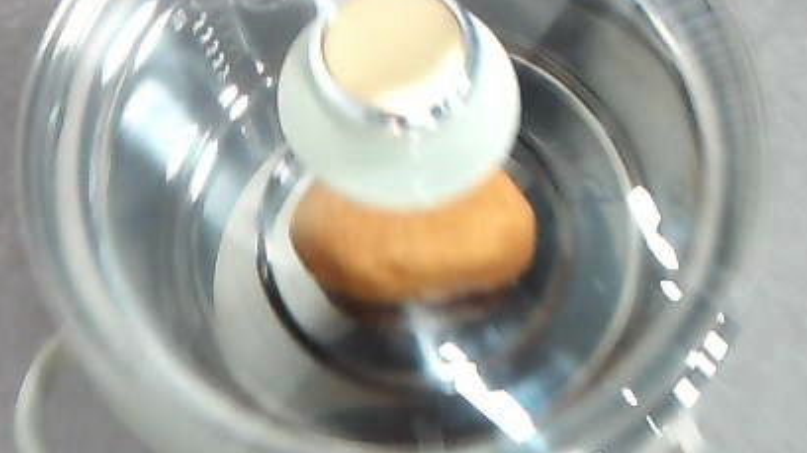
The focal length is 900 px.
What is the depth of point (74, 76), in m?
0.298
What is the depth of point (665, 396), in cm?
28.8
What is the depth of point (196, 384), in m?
0.286
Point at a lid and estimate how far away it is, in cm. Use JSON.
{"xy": [649, 151], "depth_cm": 36.0}
